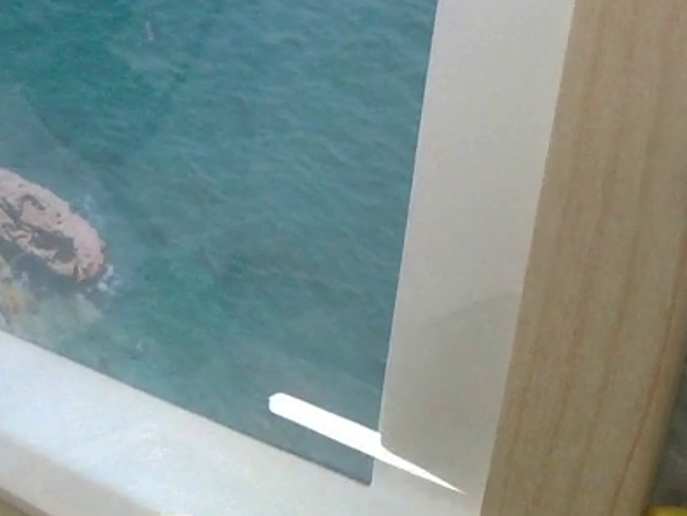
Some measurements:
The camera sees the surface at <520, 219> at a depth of 10.1 cm.
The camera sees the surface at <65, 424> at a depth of 16.8 cm.
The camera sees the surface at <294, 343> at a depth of 12.8 cm.
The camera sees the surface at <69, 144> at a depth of 15.2 cm.
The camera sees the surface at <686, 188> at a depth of 7.7 cm.
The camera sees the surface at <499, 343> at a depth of 10.5 cm.
